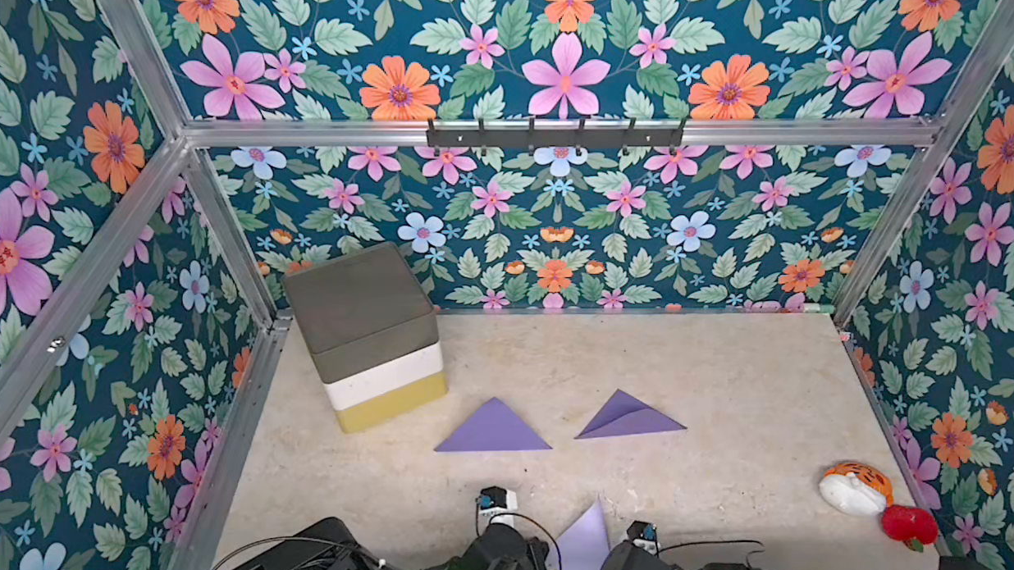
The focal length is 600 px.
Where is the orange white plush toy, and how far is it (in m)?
(852, 487), 0.908 m
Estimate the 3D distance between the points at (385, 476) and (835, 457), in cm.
76.0
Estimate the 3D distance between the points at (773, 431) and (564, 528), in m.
0.422
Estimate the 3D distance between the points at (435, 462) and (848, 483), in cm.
65.2
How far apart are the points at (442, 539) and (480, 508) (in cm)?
13.4
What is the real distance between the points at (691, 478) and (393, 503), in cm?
49.0
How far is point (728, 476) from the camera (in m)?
0.998
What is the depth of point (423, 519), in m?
0.945
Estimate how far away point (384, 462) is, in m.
1.012
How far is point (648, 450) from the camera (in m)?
1.024
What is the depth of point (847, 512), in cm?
92.4
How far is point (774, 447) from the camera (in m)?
1.028
